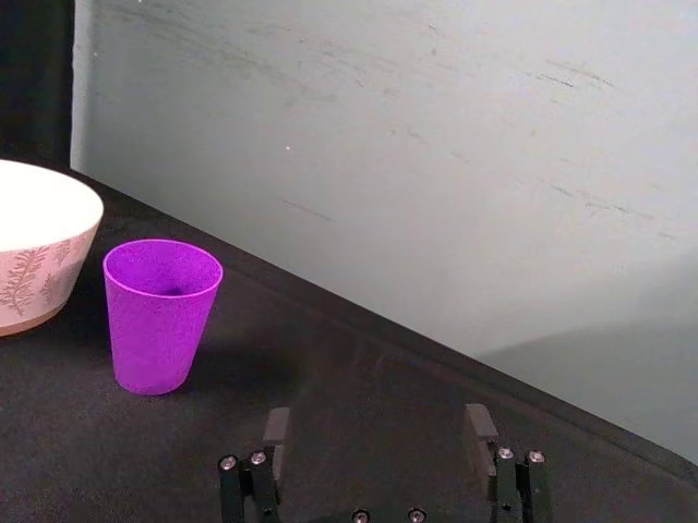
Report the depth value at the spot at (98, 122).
About 84.9 cm
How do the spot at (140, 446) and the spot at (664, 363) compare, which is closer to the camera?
The spot at (140, 446)
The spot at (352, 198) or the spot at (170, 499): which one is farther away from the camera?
The spot at (352, 198)
